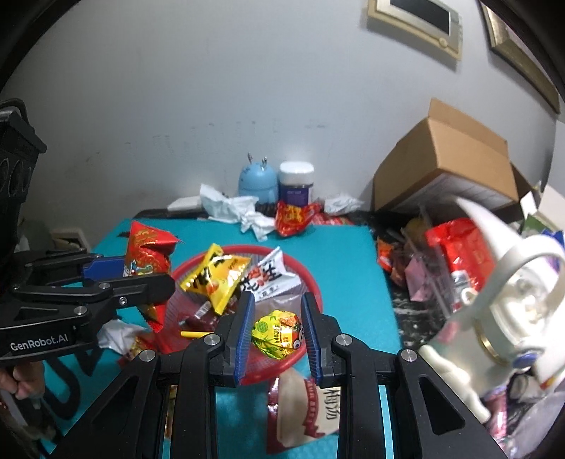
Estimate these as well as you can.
Input: What depth does the camera see the spot at pixel (224, 225) at? No need to be exact.
Output: about 42 centimetres
Input: I'd like the distance from the camera to the small yellow-green crinkled candy wrapper near (277, 334). No need to be exact.
Output: about 10 centimetres
Input: Report the depth value at the yellow snack bag near (215, 279). No need to be exact.
Output: about 23 centimetres
Input: What is the depth value of the spot at pixel (421, 316)? No need to be exact.
Output: about 24 centimetres
Input: How far is the small yellow-green crinkled candy wrapper near (277, 334) located from the yellow snack bag near (215, 279)? No need to be exact.
Output: about 15 centimetres
